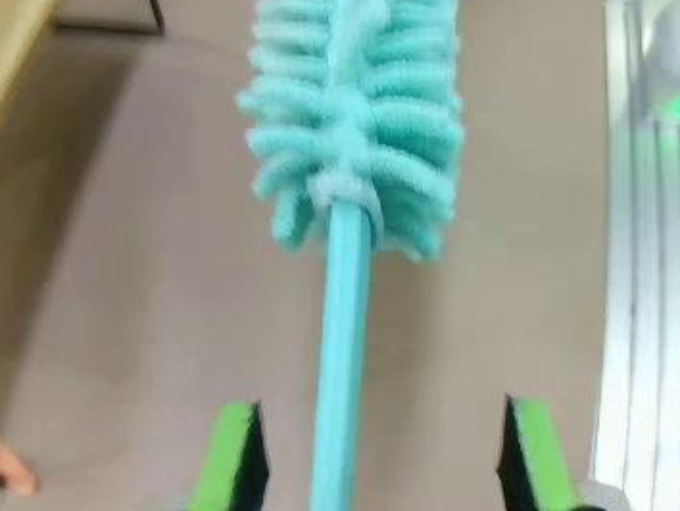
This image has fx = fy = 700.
Query: Estimate the distance between the camera and the spot at (164, 438). I need it in cm. Tell me briefly.
Result: Estimated at 45.4 cm.
Query: Give me the range from the camera to the spot at (285, 358). I need it in cm. Tell me briefly.
Result: 47.6 cm.
Query: What depth would a depth sensor at the camera report for the spot at (442, 350)? I need it in cm. Tell me briefly.
Result: Close to 47.7 cm.
Query: Looking at this photo, is the spot at (45, 106) farther from the camera than the spot at (312, 327)? True or false?
Result: true
Query: How far does the spot at (421, 281) lie from the point of view of this shot? I need it in cm. Answer in a sentence.
Result: I'd estimate 49.8 cm.
Query: Kindly provide the distance between the spot at (164, 438) and the spot at (2, 177). I need it in cm. Tell me briefly.
Result: Around 26.7 cm.
